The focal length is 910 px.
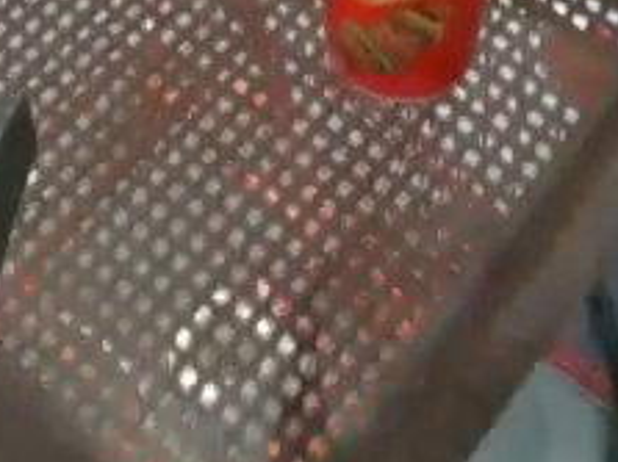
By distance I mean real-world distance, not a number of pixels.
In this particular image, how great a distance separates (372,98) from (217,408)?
14.8 cm

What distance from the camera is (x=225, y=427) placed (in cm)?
35.4

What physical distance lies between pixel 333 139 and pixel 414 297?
0.251 feet

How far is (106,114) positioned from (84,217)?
4.8cm

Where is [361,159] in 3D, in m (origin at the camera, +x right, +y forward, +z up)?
(0.023, 0.390, 0.031)

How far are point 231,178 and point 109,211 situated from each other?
53 mm

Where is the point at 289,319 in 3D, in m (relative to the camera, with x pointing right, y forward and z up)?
(-0.008, 0.369, -0.036)

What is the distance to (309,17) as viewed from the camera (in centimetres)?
40.8

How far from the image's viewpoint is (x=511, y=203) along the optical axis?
38.2cm

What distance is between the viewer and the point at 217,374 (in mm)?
362

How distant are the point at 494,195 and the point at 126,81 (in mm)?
168

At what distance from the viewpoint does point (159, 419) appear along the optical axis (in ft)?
1.16

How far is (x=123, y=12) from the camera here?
41.3 centimetres

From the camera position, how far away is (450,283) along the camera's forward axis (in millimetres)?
372

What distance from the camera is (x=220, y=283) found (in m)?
0.37

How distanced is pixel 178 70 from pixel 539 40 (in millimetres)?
162

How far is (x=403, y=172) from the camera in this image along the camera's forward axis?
388 mm

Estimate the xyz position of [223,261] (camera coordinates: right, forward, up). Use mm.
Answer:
(-35, 378, -12)
